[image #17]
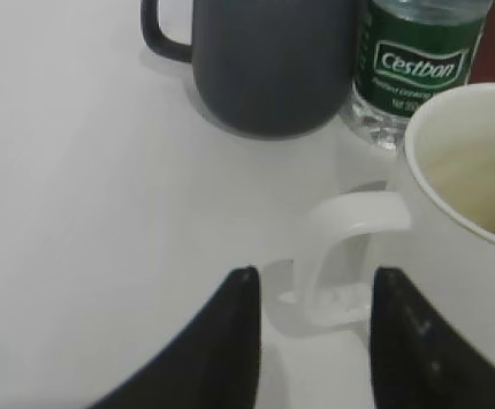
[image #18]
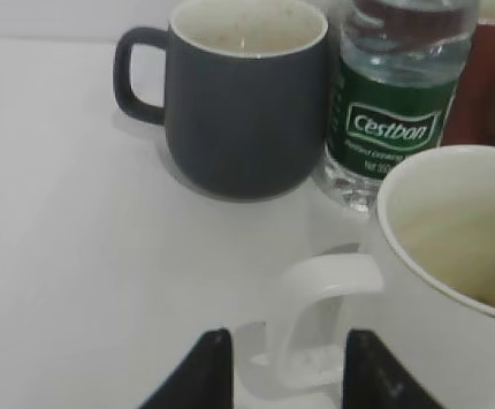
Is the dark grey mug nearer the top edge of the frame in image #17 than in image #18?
Yes
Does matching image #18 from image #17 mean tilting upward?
Yes
